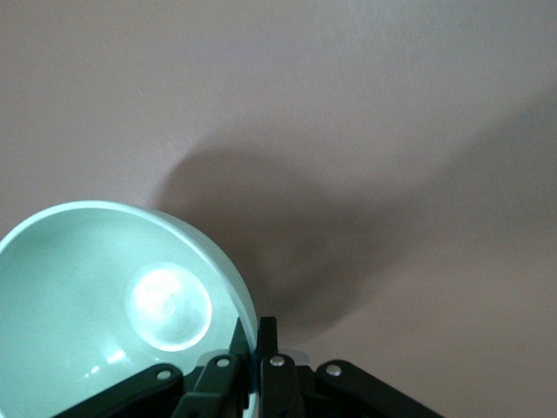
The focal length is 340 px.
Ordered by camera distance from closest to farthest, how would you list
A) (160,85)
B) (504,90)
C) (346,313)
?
(504,90) < (160,85) < (346,313)

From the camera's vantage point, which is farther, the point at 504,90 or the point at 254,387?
the point at 504,90

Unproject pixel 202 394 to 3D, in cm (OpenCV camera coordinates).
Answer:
(-2.2, 5.1, 9.3)

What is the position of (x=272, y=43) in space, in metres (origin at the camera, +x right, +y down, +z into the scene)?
(-0.004, -0.089, 0.178)

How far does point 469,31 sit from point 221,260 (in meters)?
0.161

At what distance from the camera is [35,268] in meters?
0.151

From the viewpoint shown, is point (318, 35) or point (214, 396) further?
point (318, 35)

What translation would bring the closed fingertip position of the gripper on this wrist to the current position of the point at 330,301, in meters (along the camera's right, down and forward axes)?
(0.042, -0.002, 0.050)

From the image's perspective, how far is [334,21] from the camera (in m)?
0.171

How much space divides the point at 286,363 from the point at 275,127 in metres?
0.124

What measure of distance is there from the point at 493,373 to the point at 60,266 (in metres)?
0.255

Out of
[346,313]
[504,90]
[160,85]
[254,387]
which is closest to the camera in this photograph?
[254,387]

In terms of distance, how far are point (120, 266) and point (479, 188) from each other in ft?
0.645

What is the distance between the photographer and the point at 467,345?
0.681 ft

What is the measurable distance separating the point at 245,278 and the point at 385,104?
0.436 ft

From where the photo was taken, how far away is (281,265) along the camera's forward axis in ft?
0.698

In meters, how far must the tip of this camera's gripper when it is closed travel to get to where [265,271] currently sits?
0.056

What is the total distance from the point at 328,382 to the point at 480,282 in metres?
0.138

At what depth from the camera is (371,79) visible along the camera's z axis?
176 mm

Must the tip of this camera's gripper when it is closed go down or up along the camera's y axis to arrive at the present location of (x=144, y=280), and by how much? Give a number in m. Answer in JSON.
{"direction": "up", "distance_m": 0.021}

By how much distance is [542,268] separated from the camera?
0.188m

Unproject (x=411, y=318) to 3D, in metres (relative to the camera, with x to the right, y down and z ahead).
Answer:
(0.081, 0.067, 0.209)

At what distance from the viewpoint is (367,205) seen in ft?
0.636

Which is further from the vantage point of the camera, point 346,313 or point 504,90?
point 346,313

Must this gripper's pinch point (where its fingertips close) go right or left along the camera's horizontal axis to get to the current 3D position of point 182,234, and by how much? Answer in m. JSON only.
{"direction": "left", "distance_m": 0.028}

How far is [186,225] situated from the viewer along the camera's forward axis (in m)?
0.155

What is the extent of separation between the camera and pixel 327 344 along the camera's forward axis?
0.222 metres
